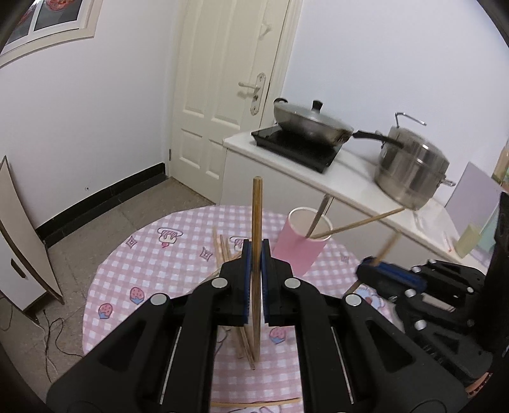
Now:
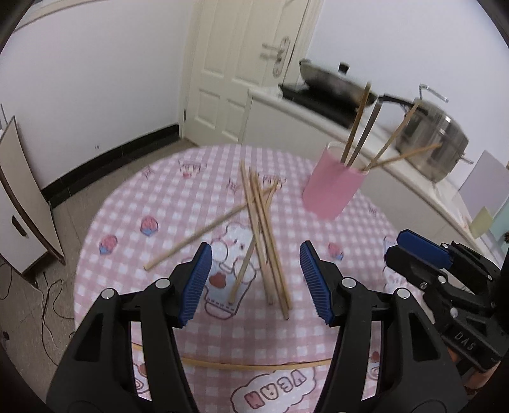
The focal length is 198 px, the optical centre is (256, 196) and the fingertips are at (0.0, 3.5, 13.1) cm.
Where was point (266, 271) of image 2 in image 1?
[235, 331]
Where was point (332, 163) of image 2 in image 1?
[294, 233]
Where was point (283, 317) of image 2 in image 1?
[251, 368]
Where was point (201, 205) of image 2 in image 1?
[179, 275]
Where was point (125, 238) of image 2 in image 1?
[119, 306]
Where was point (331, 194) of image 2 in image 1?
[296, 258]
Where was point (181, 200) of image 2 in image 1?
[161, 271]
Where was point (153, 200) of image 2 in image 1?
[138, 271]
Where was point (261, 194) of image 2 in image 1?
[232, 260]
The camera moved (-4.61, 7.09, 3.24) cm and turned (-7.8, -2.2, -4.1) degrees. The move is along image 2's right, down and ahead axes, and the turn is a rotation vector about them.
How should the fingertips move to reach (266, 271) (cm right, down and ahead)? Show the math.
Match in image 1: (235, 331)
Lens distortion: too large to triangulate
Estimated depth ≈ 23.6 cm
Right of the camera ≈ 1.3 cm
Down from the camera ≈ 9.5 cm
From the fingertips = (right, down, depth) - fingertips = (1.3, 9.5, 23.6) - (0.0, 3.5, 13.1) = (1.3, 6.0, 10.5) cm
Between the fingers? no
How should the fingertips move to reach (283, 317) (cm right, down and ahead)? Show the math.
Match in image 1: (251, 368)
Lens distortion: too large to triangulate
Estimated depth ≈ 19.5 cm
Right of the camera ≈ 3.2 cm
Down from the camera ≈ 14.1 cm
From the fingertips = (right, down, depth) - fingertips = (3.2, 14.1, 19.5) - (0.0, 3.5, 13.1) = (3.2, 10.6, 6.4) cm
Between the fingers? no
